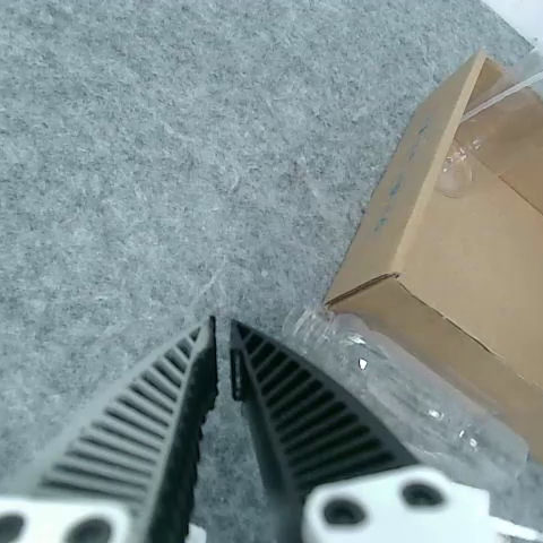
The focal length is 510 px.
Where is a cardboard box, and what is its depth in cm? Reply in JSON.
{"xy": [507, 283], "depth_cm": 31.9}
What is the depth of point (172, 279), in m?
0.208
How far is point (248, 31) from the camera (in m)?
0.272
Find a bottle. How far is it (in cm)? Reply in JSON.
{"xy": [454, 434], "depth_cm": 22.2}
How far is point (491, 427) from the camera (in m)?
0.232
